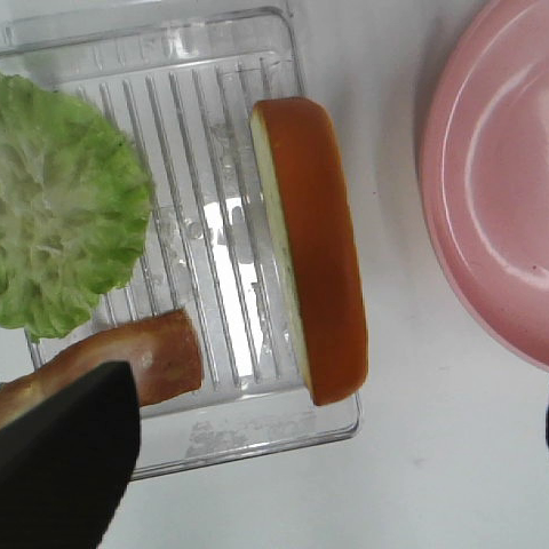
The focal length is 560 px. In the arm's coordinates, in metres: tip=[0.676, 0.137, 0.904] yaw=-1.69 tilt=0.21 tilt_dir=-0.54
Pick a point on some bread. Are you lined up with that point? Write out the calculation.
Bread: pixel (315, 292)
Spot straight below the gripper: (327, 337)
Gap right in the image ≈ -0.005 m
Gap up in the image ≈ 0.014 m
Image right, in the arm's axes = (cos(yaw), sin(yaw)) = (cos(-1.69), sin(-1.69)) = (-0.119, -0.993)
Image up, in the arm's axes = (-sin(yaw), cos(yaw)) = (0.993, -0.119)
Move = gap right × image right + gap up × image up = -0.005 × (-0.119, -0.993) + 0.014 × (0.993, -0.119) = (0.014, 0.003) m
Target = tip + move = (0.676, 0.137) + (0.014, 0.003) = (0.690, 0.140) m
Length of the move = √(0.014² + 0.003²) = 0.014 m
Lined up (within 0.02 m)? 0.014 < 0.02, so yes
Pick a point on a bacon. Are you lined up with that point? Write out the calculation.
Bacon: pixel (167, 353)
Spot straight below the gripper: (327, 337)
Gap right in the image ≈ -0.070 m
Gap up in the image ≈ -0.052 m
Image right, in the arm's axes = (cos(yaw), sin(yaw)) = (cos(-1.69), sin(-1.69)) = (-0.119, -0.993)
Image up, in the arm's axes = (-sin(yaw), cos(yaw)) = (0.993, -0.119)
Move = gap right × image right + gap up × image up = -0.070 × (-0.119, -0.993) + (-0.052) × (0.993, -0.119) = (-0.043, 0.076) m
Target = tip + move = (0.676, 0.137) + (-0.043, 0.076) = (0.633, 0.213) m
Length of the move = √((-0.043)² + 0.076²) = 0.087 m
Lined up (within 0.02 m)? 0.087 ≥ 0.02, so no
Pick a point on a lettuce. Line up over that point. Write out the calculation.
Lettuce: pixel (52, 216)
Spot straight below the gripper: (327, 337)
Gap right in the image ≈ -0.116 m
Gap up in the image ≈ 0.019 m
Image right, in the arm's axes = (cos(yaw), sin(yaw)) = (cos(-1.69), sin(-1.69)) = (-0.119, -0.993)
Image up, in the arm's axes = (-sin(yaw), cos(yaw)) = (0.993, -0.119)
Move = gap right × image right + gap up × image up = -0.116 × (-0.119, -0.993) + 0.019 × (0.993, -0.119) = (0.033, 0.113) m
Target = tip + move = (0.676, 0.137) + (0.033, 0.113) = (0.709, 0.250) m
Length of the move = √(0.033² + 0.113²) = 0.118 m
Lined up before the move (within 0.02 m)? 0.118 ≥ 0.02, so no
